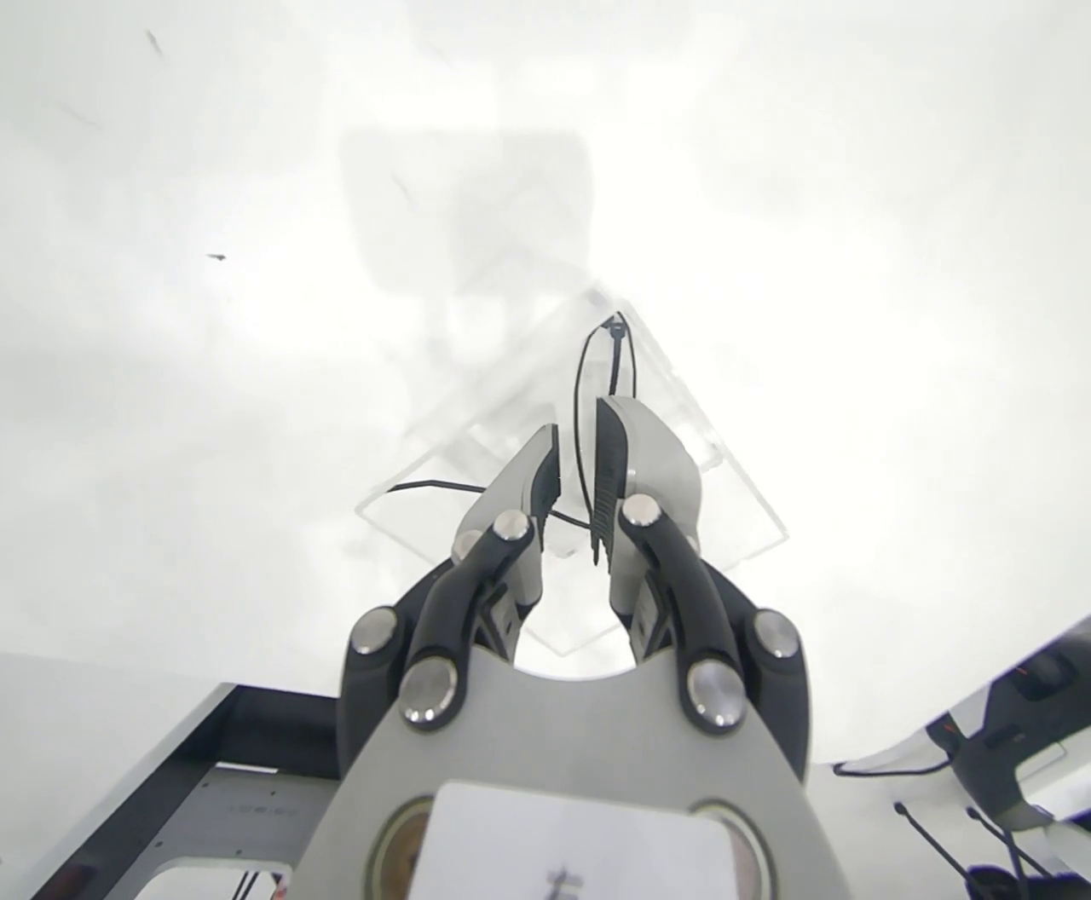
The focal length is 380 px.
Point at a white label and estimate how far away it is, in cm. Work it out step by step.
Pixel: (490, 842)
Endpoints: (424, 840), (730, 840)
Span in the image = 730 − 424 = 306 px
Physical span ≈ 3.3 cm
Depth = focal length × physical span ÷ span in the image = 380 × 3.3 ÷ 306 = 4.1 cm
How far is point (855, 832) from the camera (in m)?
2.083
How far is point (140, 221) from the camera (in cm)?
10.6
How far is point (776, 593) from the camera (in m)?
0.197
